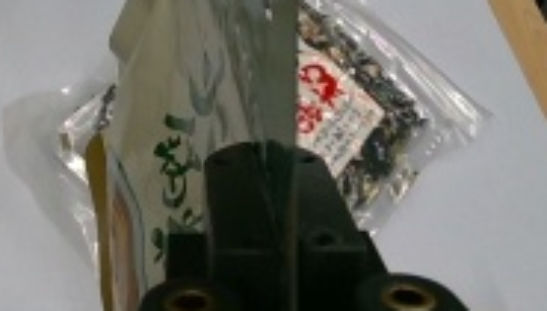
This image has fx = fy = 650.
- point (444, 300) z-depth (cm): 7.2
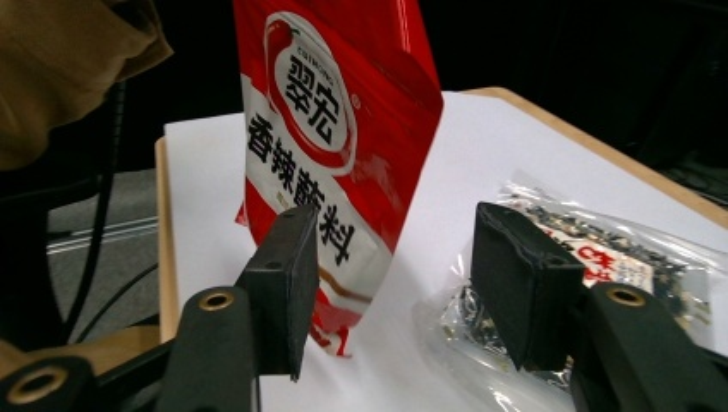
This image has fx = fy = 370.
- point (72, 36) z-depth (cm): 25.4
